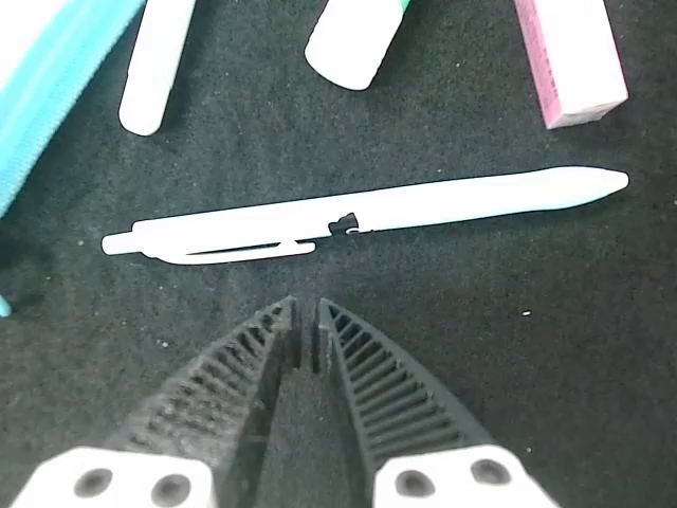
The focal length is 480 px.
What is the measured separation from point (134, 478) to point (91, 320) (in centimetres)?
9.3

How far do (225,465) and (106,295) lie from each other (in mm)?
93

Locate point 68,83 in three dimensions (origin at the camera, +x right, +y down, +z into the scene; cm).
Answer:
(-8.1, -5.1, 14.7)

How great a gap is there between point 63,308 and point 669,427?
186mm

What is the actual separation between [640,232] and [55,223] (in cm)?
17.6

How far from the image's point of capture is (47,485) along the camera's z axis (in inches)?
2.83

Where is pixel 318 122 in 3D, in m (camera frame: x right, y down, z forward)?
(-0.004, -0.039, 0.145)

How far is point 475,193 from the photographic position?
5.23 inches

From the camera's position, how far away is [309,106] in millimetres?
145

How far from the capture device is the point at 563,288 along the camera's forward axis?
0.14 m

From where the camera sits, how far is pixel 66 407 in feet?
0.50

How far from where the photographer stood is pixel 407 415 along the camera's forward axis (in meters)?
0.09

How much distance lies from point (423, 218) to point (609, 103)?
57mm

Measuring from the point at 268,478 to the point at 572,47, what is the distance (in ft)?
0.50

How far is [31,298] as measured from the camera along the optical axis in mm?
154

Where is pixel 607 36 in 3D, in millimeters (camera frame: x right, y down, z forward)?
(71, -56, 125)

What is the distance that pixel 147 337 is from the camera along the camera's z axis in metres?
0.15

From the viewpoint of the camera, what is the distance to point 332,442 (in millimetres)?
149
